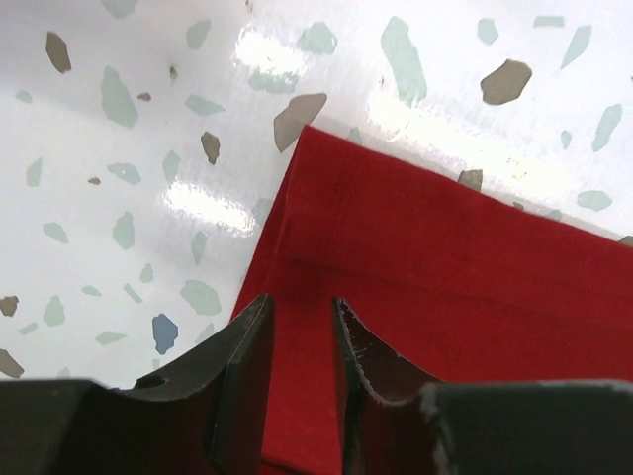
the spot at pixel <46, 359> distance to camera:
189 millimeters.
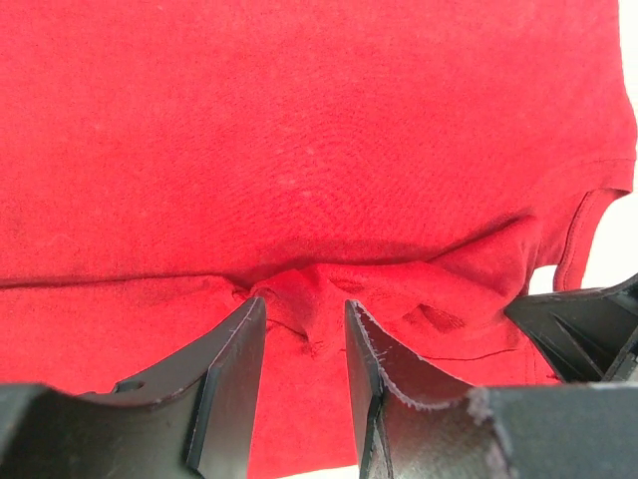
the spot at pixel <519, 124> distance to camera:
238 millimeters.
